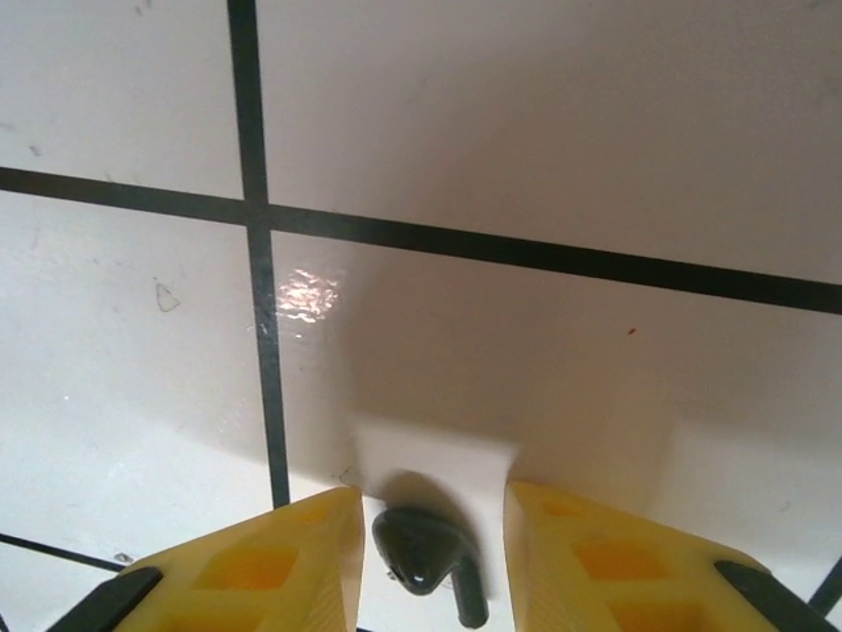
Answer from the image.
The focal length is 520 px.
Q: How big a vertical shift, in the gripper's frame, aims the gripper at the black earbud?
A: 5 mm down.
